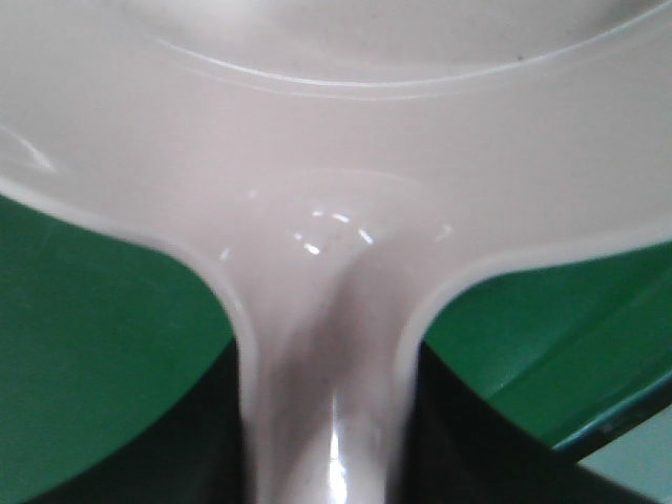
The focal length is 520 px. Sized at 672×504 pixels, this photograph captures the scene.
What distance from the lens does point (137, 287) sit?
18.8cm

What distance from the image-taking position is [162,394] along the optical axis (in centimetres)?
25.3

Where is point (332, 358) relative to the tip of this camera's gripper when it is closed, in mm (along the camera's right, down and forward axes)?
(2, -3, -13)

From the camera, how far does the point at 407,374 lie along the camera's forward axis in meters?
0.097

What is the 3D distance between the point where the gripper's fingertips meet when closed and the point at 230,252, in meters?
0.033

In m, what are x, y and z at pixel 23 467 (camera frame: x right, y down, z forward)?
(-0.167, 0.135, 0.294)

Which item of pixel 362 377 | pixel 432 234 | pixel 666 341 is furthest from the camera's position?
pixel 666 341

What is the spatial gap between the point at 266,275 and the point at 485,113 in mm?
62

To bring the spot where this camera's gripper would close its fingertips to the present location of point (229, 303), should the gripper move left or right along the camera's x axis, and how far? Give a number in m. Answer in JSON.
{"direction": "left", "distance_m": 0.026}

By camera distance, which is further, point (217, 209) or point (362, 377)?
point (217, 209)

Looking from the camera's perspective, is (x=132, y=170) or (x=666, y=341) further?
(x=666, y=341)

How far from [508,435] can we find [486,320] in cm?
11.4

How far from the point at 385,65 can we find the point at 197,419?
0.093 metres

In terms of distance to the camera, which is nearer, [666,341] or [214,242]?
[214,242]

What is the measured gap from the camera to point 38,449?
272 mm

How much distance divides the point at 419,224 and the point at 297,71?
5.2cm

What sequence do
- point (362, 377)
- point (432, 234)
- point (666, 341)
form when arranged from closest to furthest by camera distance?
point (362, 377) < point (432, 234) < point (666, 341)

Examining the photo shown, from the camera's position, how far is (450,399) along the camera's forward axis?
84 millimetres

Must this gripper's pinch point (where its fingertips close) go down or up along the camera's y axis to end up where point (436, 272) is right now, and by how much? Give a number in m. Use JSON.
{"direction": "up", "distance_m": 0.020}

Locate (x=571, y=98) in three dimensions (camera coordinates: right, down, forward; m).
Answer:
(0.054, -0.028, 0.114)

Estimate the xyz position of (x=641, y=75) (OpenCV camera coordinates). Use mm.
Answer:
(67, -32, 109)

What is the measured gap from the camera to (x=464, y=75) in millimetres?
122

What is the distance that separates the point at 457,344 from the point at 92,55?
0.512ft

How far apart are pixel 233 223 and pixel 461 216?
2.04 inches

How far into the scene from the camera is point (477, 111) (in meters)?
0.119

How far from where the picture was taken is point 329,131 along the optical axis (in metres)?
0.129

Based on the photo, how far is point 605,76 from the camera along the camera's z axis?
0.112m
